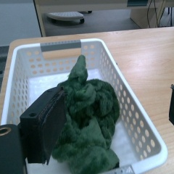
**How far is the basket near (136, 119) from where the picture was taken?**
21.5 cm.

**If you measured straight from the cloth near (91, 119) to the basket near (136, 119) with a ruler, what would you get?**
6.4 cm.

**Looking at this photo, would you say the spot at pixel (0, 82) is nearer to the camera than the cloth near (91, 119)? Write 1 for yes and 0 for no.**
0

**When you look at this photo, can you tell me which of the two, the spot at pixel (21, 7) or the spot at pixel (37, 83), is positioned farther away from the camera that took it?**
The spot at pixel (21, 7).

